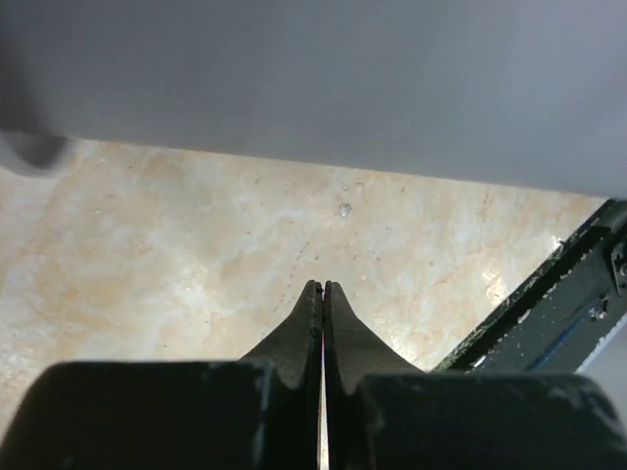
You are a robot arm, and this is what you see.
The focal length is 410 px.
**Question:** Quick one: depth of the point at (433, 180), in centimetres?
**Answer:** 29.4

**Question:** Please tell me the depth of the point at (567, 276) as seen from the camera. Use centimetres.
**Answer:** 39.3

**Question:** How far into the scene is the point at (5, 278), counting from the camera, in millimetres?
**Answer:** 190

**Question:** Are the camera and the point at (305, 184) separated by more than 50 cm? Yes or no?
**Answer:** no

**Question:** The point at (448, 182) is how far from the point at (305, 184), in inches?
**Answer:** 4.6

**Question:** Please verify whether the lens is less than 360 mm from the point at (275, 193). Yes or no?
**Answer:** yes

